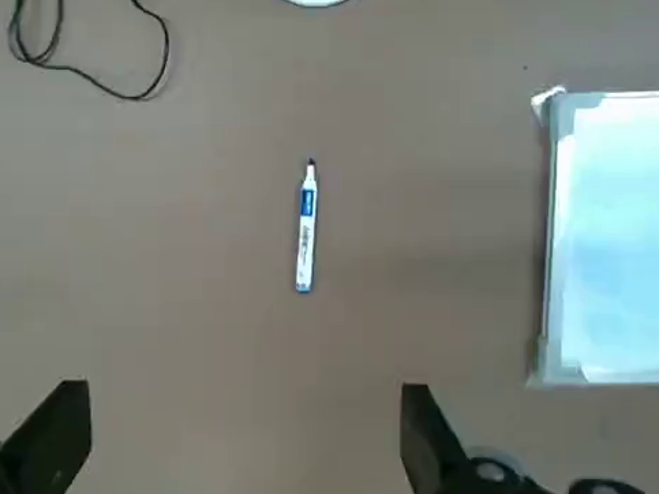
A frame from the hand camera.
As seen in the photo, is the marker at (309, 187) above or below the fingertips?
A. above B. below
A

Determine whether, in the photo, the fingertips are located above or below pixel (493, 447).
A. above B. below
A

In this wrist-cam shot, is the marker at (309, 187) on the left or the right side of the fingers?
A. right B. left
A

